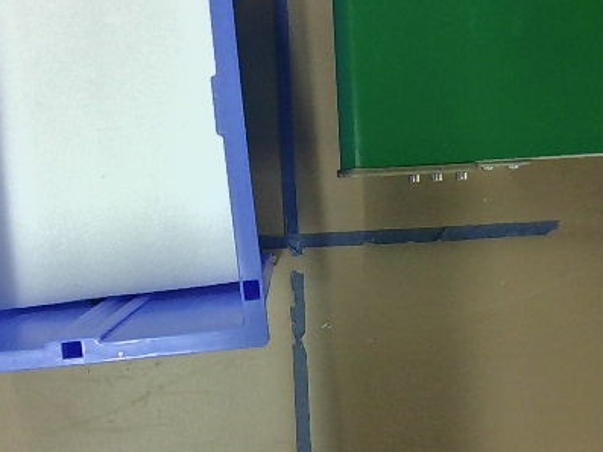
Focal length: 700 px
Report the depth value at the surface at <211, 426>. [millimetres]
Maybe 499 millimetres.
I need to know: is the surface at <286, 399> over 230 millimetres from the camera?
Yes
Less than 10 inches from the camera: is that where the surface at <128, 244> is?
No
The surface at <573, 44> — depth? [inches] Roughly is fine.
The camera is 16 inches from the surface at <573, 44>.
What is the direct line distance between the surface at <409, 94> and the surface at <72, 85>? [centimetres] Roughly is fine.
Roughly 21 centimetres in a straight line.
